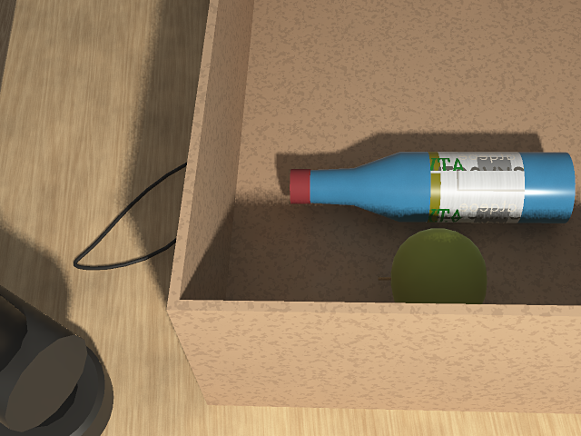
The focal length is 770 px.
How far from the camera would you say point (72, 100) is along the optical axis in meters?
0.777

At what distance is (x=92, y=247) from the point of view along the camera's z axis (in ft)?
2.230

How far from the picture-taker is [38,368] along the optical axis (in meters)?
0.484

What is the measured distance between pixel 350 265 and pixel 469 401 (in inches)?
5.98

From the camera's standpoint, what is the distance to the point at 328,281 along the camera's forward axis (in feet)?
2.131

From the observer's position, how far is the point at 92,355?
592 mm

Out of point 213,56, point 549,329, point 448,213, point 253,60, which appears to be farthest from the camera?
point 253,60

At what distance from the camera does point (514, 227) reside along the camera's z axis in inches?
26.30

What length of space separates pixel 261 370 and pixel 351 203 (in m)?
0.185

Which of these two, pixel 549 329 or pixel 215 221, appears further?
pixel 215 221

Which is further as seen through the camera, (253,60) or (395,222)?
(253,60)

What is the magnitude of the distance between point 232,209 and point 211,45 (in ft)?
0.540

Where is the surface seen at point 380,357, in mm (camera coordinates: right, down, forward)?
(59, 91, 505)

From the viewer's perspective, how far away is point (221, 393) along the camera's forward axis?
1.893ft

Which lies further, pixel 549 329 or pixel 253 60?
pixel 253 60

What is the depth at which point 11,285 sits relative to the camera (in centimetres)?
66.7

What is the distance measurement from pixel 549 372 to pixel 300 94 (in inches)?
14.60

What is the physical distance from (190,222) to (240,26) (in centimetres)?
29.4

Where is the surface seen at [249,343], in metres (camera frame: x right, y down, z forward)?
(-0.026, 0.080, 0.495)

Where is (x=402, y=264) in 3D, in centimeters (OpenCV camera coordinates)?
(8.4, 3.5, 58.1)

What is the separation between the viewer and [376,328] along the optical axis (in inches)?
18.38

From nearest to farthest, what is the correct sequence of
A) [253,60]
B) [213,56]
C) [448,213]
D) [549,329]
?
[549,329] → [213,56] → [448,213] → [253,60]

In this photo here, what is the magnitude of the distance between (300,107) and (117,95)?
0.185m
